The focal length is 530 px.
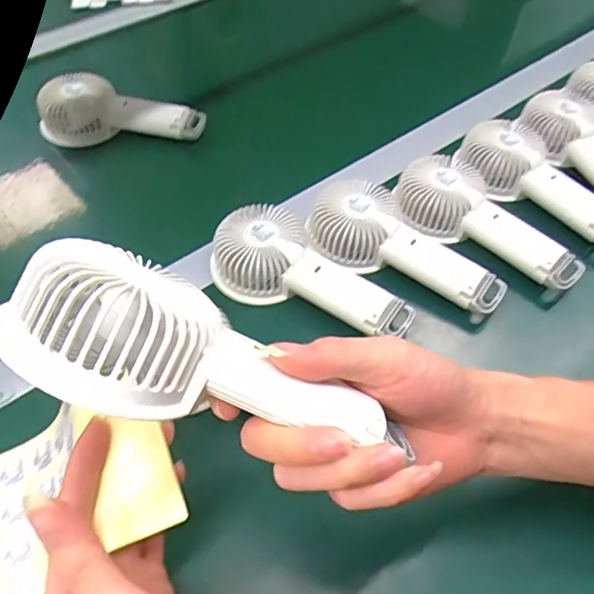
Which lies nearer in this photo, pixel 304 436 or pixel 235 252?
pixel 304 436

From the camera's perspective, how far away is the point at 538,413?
11.19 inches

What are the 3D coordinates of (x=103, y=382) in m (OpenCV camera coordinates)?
(-0.068, 0.030, 0.187)

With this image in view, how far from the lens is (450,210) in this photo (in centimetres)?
47.8

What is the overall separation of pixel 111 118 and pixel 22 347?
44.8cm

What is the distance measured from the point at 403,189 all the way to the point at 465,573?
317mm

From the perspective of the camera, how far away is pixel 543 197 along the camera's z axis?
0.504 metres

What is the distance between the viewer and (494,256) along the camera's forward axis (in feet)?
1.572

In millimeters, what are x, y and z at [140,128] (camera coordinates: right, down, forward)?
(-167, -179, 566)

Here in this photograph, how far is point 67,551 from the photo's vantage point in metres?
0.207

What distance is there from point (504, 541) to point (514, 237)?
0.250m

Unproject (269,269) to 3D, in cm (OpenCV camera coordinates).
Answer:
(-2.3, -2.2, 43.3)

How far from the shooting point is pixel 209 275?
18.19 inches

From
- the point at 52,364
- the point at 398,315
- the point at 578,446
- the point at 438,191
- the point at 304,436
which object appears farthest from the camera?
the point at 438,191

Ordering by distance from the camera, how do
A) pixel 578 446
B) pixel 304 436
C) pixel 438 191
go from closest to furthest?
pixel 304 436 → pixel 578 446 → pixel 438 191

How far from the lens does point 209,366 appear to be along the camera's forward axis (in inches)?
8.31

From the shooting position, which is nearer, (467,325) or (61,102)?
(467,325)

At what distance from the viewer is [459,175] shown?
0.484 meters

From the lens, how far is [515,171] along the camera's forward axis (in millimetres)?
507

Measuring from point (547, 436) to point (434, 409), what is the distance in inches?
3.20

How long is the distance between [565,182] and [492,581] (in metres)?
0.355

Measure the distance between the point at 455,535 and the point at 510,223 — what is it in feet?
0.874

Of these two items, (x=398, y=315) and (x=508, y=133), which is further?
(x=508, y=133)
